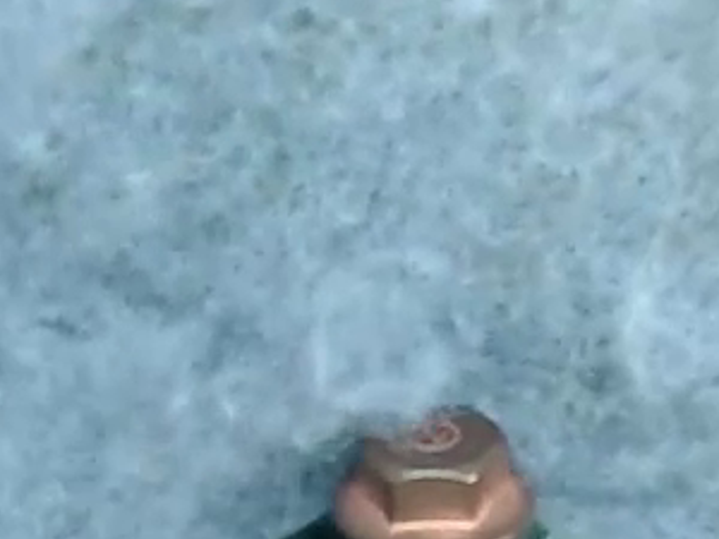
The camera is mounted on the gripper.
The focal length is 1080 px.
* **depth to the point at x=130, y=350:** 11.5 cm.
* **range to the point at x=583, y=346:** 11.1 cm.
* **the point at x=89, y=444 / the point at x=248, y=489 distance:** 1.8 cm.
* **depth at the point at x=466, y=65:** 10.4 cm.
* **the point at x=583, y=346 / the point at x=219, y=334 distance:** 3.8 cm.
* **the point at x=89, y=444 camera range:** 11.9 cm.
* **the point at x=248, y=489 depth value:** 11.9 cm.
* **the point at x=655, y=132 z-depth:** 10.5 cm.
